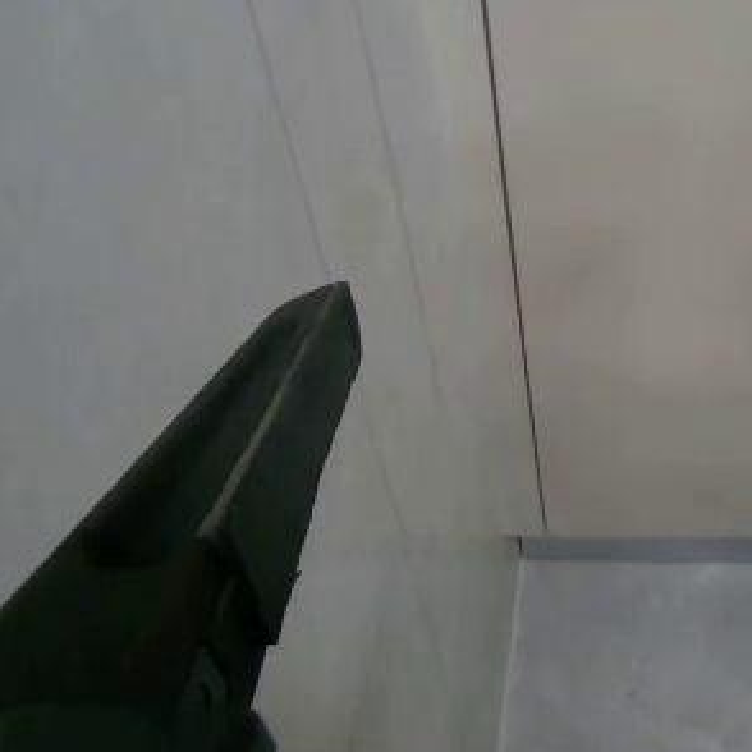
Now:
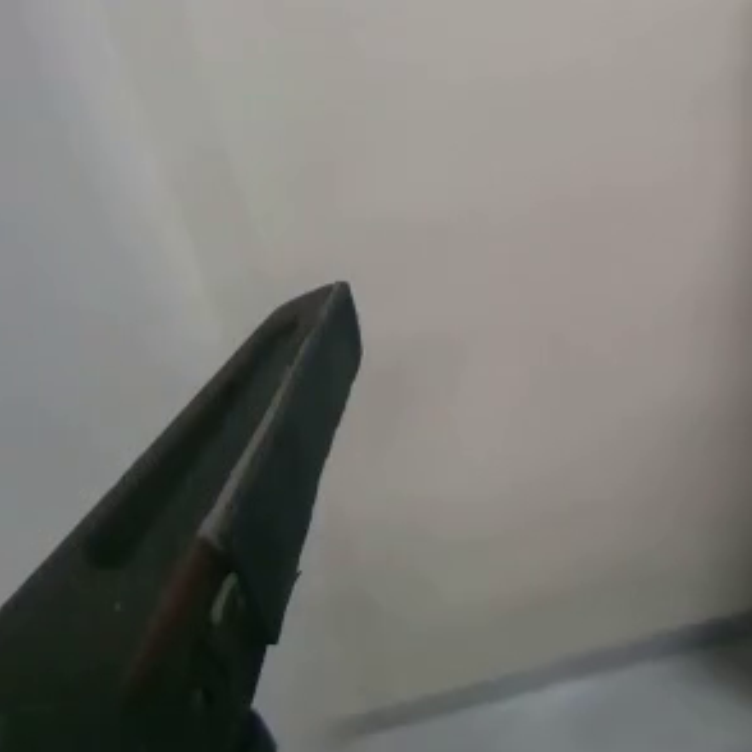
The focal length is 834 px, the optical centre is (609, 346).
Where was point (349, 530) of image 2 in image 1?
[550, 351]
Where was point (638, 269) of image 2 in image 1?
out of view
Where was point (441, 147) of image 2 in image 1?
out of view
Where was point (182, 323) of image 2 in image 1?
[438, 101]
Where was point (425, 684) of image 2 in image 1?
[590, 523]
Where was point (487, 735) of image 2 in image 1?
[635, 591]
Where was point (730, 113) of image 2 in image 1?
out of view
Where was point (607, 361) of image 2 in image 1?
out of view
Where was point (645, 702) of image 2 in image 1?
out of view
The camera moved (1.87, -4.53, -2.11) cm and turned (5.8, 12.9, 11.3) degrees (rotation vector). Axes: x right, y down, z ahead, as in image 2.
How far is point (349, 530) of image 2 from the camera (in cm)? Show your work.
In image 1: (550, 351)
Lens distortion: small
Corrected for the turn = (550, 351) rotated by (-5.8, -12.9, -11.3) degrees = (366, 469)
Parallax in y = 469 − 530 = -61 px
Pixels from centre = 469 − 346 = 123 px
Depth = (focal length × move down − pixels from centre × move ahead) ÷ parallax = (834 × (-4.53) − 123 × (-2.11)) ÷ (-61) = (-3778.02 − (-259.53)) ÷ (-61) = -3518.49 ÷ (-61) = 57.7 cm
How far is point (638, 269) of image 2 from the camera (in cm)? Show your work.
In image 1: out of view, so can't triangulate
Depth ≈ 53.0 cm
